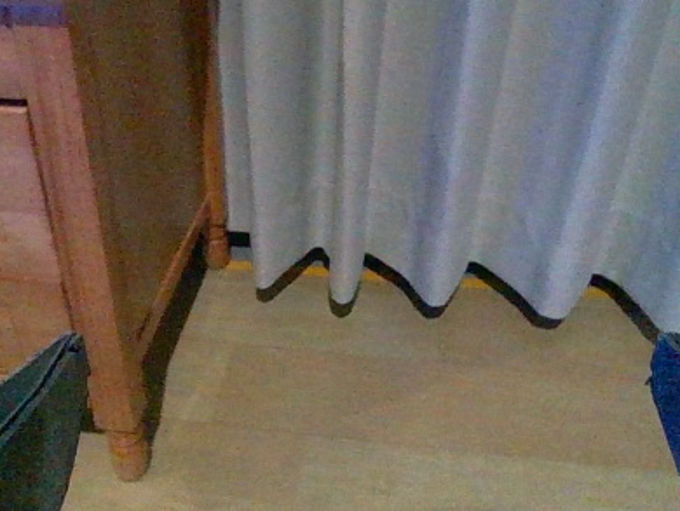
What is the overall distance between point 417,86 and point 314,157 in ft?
0.546

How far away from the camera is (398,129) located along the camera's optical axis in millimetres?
832

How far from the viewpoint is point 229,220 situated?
0.978m

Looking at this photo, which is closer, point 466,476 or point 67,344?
point 67,344

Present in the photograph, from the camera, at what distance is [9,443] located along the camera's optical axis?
0.079m

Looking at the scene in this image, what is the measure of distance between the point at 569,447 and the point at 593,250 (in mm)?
231

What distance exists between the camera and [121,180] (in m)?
0.535

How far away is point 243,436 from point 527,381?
1.141ft

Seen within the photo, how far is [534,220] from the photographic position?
2.880ft

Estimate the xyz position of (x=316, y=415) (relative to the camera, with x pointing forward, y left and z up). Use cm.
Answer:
(80.3, 2.8, -18.1)

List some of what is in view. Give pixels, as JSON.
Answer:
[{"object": "nightstand", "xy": [117, 40]}]

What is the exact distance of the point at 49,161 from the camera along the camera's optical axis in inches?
18.69

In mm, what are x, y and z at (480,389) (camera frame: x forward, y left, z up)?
(849, -166, -159)

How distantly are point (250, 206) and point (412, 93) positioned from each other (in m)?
0.284

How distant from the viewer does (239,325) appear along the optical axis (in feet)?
3.024

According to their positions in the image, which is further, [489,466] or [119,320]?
[489,466]

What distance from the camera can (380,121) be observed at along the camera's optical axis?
2.697 ft

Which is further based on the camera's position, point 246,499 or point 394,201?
point 394,201
